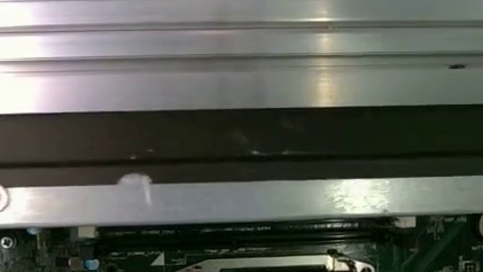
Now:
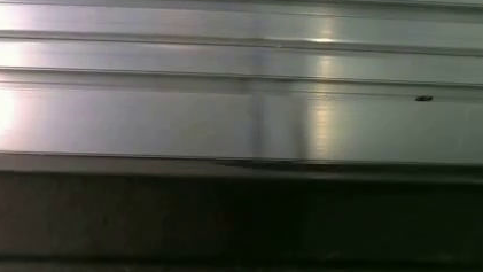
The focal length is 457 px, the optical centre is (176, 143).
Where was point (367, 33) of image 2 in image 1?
[406, 11]
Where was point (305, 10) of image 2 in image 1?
out of view
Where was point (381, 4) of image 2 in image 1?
out of view
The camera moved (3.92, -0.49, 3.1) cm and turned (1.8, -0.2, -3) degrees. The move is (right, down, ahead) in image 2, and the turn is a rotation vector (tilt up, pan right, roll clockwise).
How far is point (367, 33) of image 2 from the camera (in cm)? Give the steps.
Match in image 1: (406, 11)
Lens distortion: small
With the camera's turn undone = (406, 11) rotated by (-1.8, 0.2, 3) degrees = (412, 38)
Shift in x = 412 - 367 = 45 px
Pixels from centre = 412 - 176 = 236 px
Depth = (focal length * move right - pixels from centre * move ahead) / shift = (457 * 3.92 - 236 * 3.1) / 45 = (1791.44 - 731.6) / 45 = 1059.84 / 45 = 23.6 cm
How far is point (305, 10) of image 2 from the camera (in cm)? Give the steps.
Match in image 1: out of view, so can't triangulate
Estimated depth ≈ 22.4 cm
